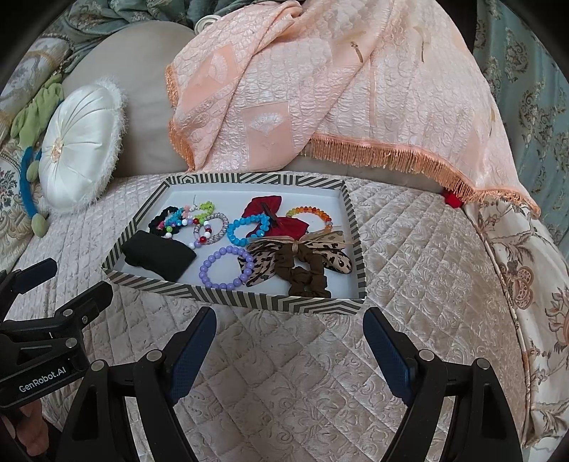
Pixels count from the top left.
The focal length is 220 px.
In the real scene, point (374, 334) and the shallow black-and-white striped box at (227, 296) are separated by 0.16m, point to point.
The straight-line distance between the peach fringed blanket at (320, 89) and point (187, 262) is 0.36m.
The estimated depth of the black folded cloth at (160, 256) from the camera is 0.24m.
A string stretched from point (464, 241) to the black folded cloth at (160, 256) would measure 0.51m.
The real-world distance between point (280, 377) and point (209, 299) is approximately 0.11m.
